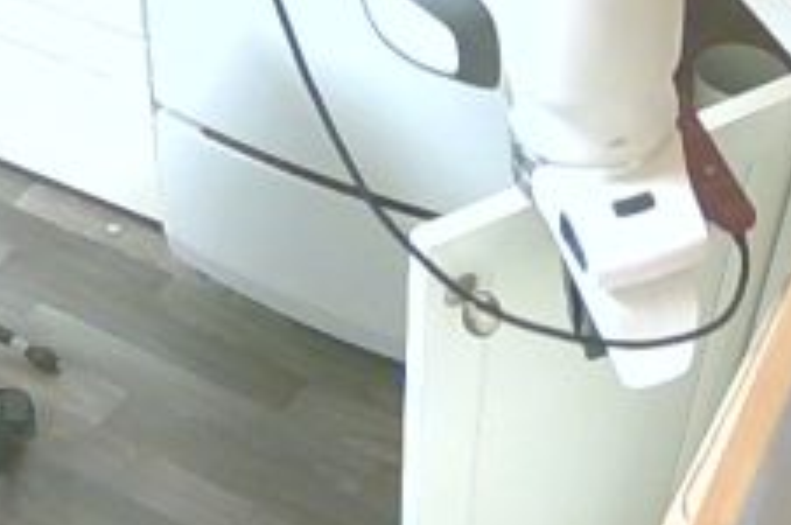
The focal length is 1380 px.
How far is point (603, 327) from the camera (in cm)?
73.7
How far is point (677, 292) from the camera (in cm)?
68.9
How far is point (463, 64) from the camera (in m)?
0.674
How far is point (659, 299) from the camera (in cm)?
68.8
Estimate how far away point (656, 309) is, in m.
0.688
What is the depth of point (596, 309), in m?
0.743
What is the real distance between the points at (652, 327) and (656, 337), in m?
0.008
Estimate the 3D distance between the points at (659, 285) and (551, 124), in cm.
9.9
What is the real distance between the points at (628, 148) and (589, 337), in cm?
19.8
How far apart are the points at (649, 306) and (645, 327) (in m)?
0.012
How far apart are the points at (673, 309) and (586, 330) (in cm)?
14.0
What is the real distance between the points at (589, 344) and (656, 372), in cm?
13.1
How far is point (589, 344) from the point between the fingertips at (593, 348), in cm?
2.5
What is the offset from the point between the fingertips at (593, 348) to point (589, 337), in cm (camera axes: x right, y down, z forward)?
-0.6, -1.2, -3.2
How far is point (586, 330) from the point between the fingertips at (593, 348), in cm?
4.6
